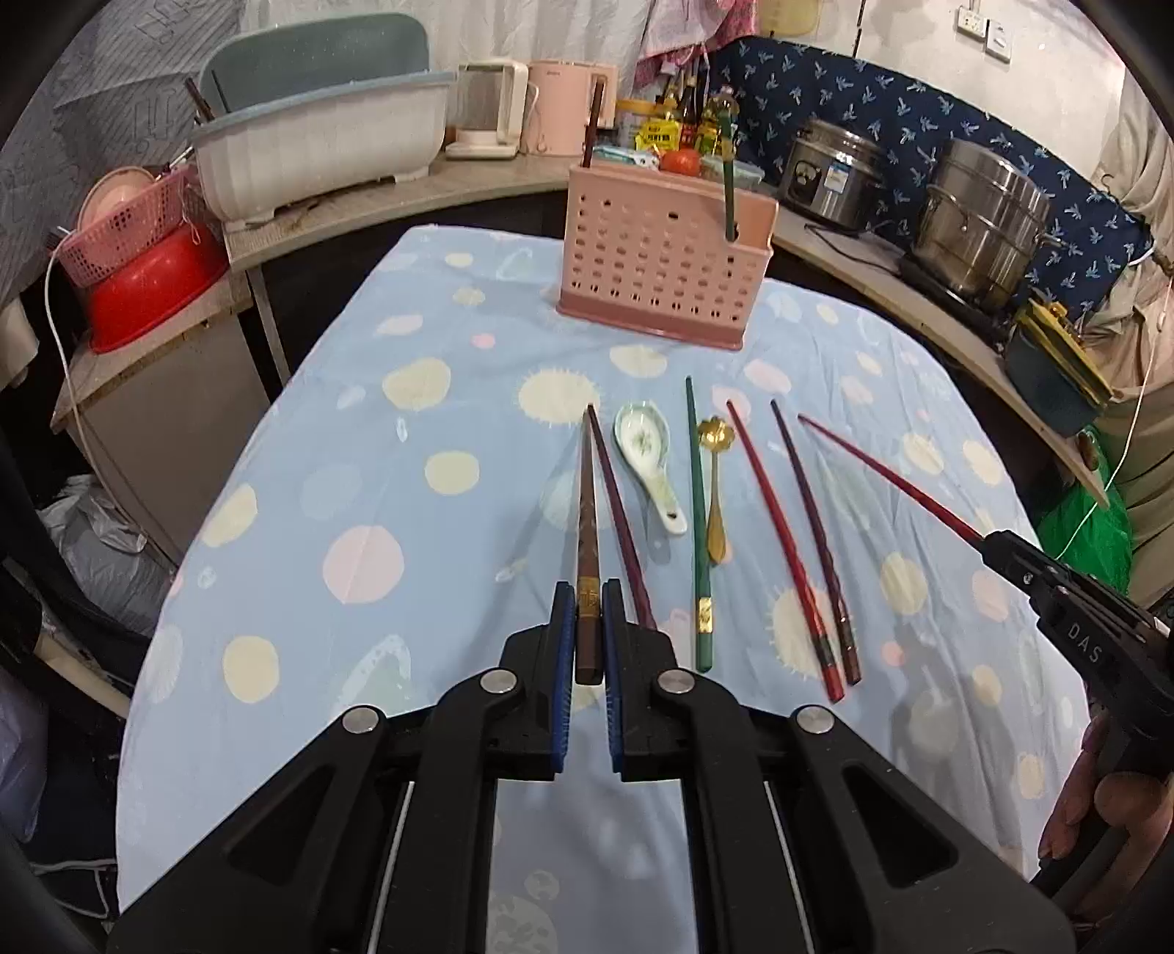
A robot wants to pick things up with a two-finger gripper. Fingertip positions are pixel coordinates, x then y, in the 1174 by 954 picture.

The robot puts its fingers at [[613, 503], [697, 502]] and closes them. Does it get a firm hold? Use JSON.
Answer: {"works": true}

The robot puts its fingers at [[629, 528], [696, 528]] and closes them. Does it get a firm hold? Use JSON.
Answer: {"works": true}

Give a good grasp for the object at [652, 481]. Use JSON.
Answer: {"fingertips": [[629, 506], [686, 508]]}

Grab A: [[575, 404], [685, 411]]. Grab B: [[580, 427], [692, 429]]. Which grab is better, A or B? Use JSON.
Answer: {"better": "B", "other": "slips"}

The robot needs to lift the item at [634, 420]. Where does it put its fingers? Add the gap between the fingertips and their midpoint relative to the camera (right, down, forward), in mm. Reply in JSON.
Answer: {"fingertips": [[588, 427], [682, 425]], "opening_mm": 69, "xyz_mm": [34, -35, 311]}

